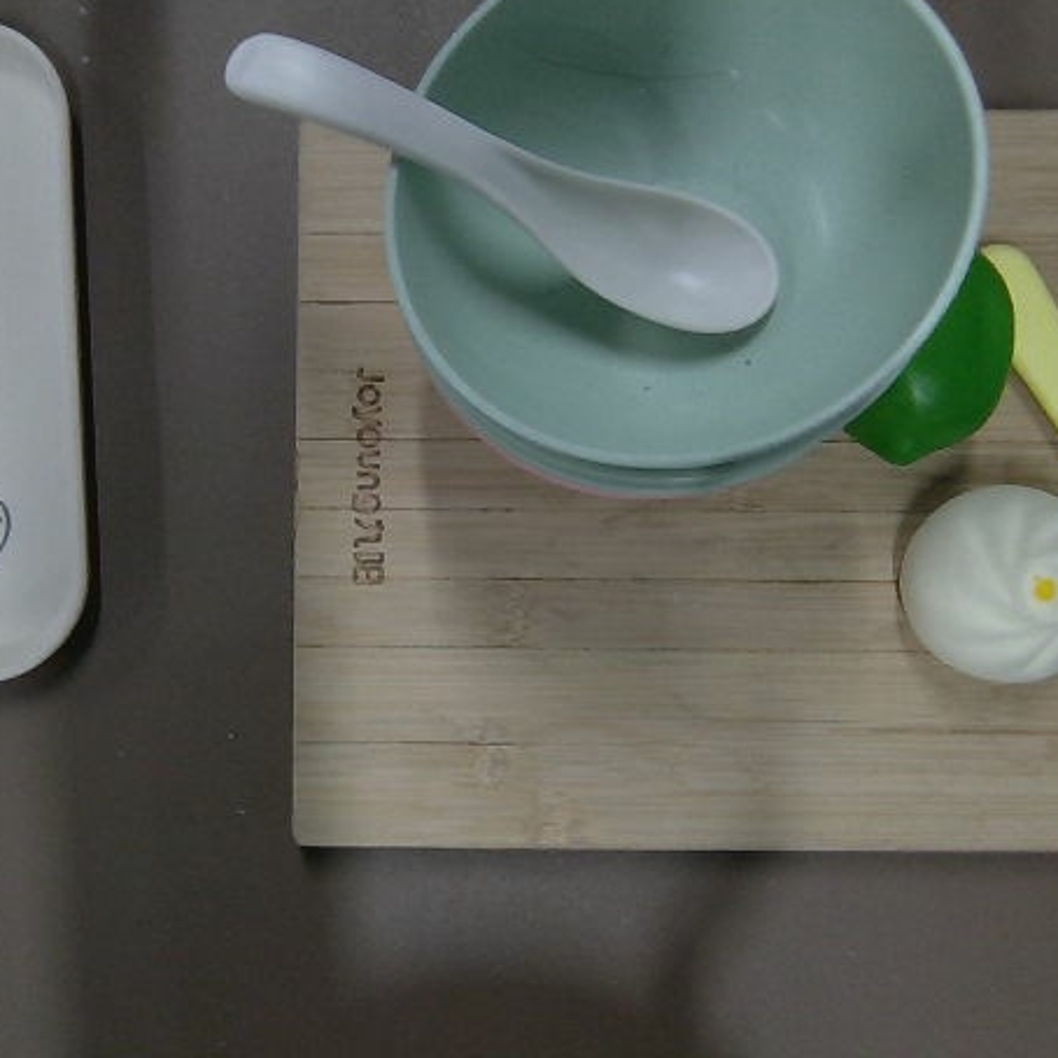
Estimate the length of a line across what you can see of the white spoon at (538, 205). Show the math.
Actual size ≈ 15.1 cm
Edges: (227, 82), (775, 299)
Apparent size = √((775 − 227)² + (299 − 82)²) = 589 px
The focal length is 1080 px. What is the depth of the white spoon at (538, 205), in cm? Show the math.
Depth = focal length × actual size / apparent size = 1080 × 15.1 / 589 = 27.7 cm
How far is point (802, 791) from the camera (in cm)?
34.7
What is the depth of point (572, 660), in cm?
35.1
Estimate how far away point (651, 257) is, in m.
0.289
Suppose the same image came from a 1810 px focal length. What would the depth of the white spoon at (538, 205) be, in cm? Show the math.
Depth = focal length × actual size / apparent size = 1810 × 15.1 / 589 = 46.4 cm
